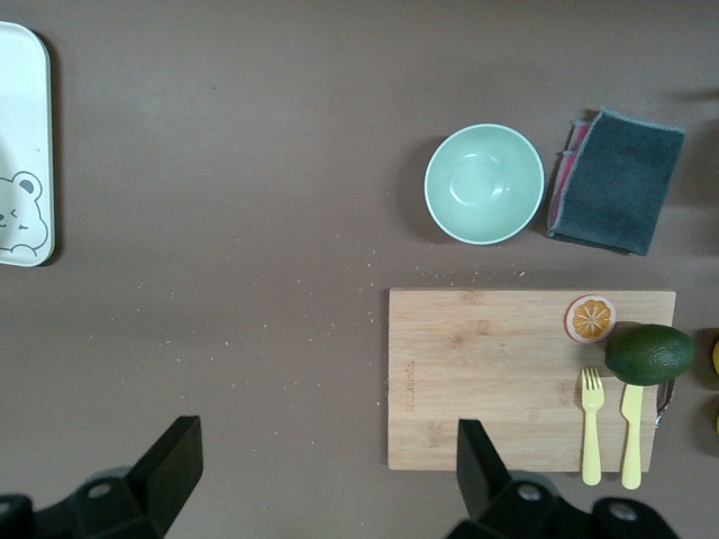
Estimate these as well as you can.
[INFO] the orange slice seen at column 590, row 319 measured width (mm): 59
[INFO] camera depth of the orange slice seen at column 590, row 319 (mm): 497
[INFO] measured depth of the wooden cutting board seen at column 488, row 356 (mm): 513
